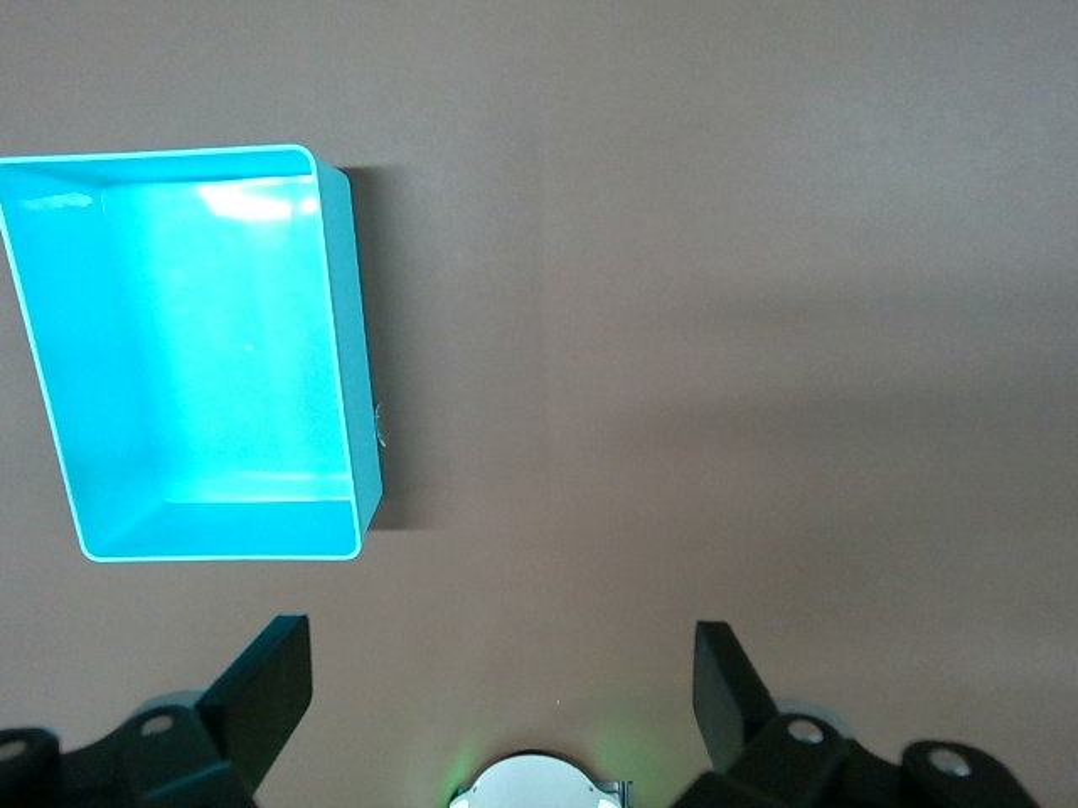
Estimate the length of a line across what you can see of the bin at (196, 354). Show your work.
Actual span ~ 25.7 cm
Opposite edges: (37, 371), (365, 341)
Apparent span = sqrt((365 - 37)**2 + (371 - 341)**2) = 329 px
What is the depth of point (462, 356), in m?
0.590
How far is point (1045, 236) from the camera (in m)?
0.544
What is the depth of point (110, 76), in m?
0.539
